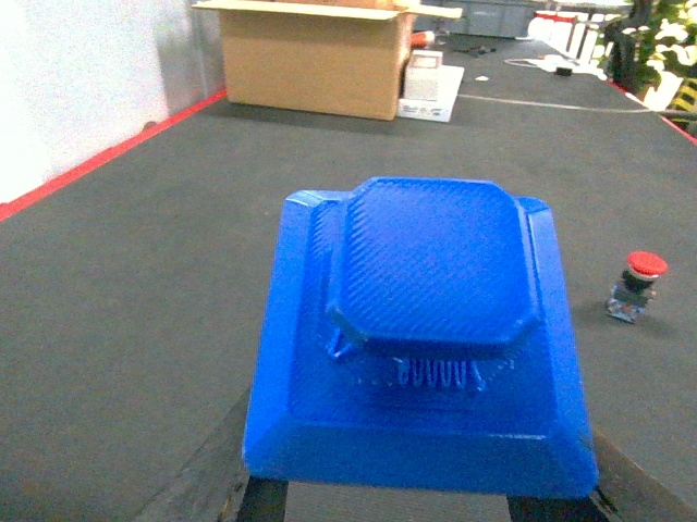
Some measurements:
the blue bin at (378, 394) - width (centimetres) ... 4.8
